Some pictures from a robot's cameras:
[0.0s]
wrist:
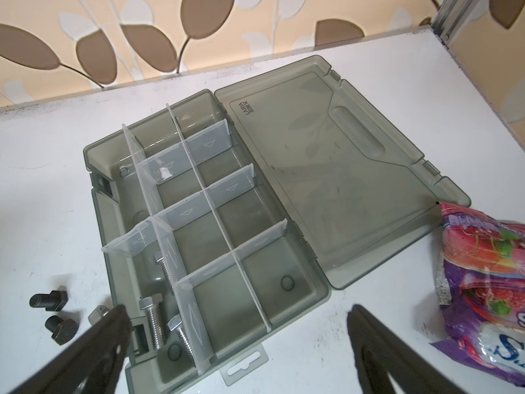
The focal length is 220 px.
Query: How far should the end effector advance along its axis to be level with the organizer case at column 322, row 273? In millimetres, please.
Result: 96 mm along the approach axis.
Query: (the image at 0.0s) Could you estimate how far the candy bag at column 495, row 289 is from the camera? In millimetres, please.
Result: That's 201 mm.
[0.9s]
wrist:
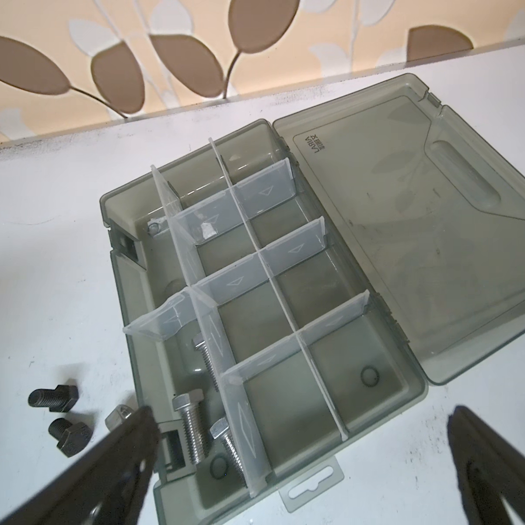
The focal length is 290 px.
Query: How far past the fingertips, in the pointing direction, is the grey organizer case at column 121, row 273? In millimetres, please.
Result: Approx. 179 mm.
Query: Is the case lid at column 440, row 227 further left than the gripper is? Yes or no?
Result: no
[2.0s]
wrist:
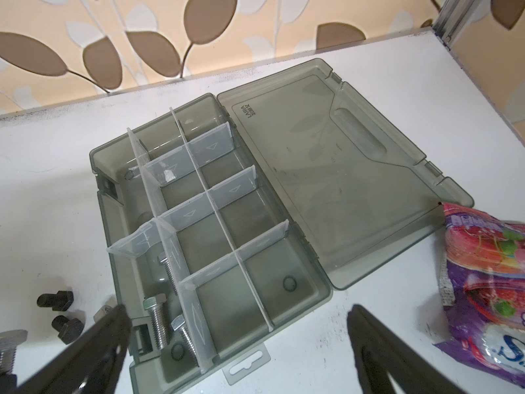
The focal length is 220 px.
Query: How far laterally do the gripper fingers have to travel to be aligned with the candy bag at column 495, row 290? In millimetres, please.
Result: Maybe 237 mm to the right.
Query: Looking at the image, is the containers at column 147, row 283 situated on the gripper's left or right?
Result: Left, I think.
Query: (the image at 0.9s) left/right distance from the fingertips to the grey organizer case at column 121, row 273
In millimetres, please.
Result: 167 mm to the left, more or less.
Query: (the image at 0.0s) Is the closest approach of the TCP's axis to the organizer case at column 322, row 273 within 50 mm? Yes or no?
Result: no
